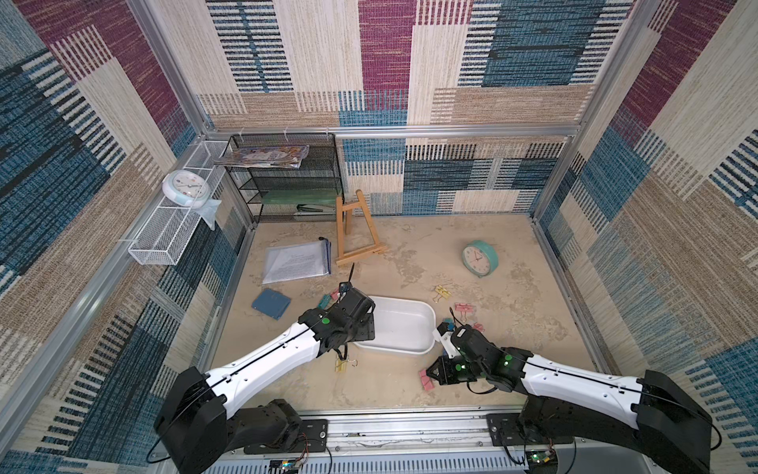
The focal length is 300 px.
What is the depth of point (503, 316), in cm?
95.2
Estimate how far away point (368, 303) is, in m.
0.649
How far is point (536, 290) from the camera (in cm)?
100.4
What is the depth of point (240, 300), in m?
0.998
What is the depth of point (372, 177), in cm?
112.2
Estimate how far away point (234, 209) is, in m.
1.149
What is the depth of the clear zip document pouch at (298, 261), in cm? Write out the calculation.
Opposite edges: (264, 266), (331, 256)
Actual size ~ 24.7 cm
Apparent size = sqrt((331 - 264)**2 + (266 - 256)**2) = 68 px
Distance = focal length * actual size / apparent size = 300 * 24.7 / 68 = 109.0 cm
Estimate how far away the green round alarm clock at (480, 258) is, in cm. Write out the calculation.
Opposite edges: (467, 245), (493, 271)
Actual size ~ 11.9 cm
Apparent size = sqrt((493 - 467)**2 + (271 - 245)**2) = 37 px
Distance = focal length * actual size / apparent size = 300 * 11.9 / 37 = 96.5 cm
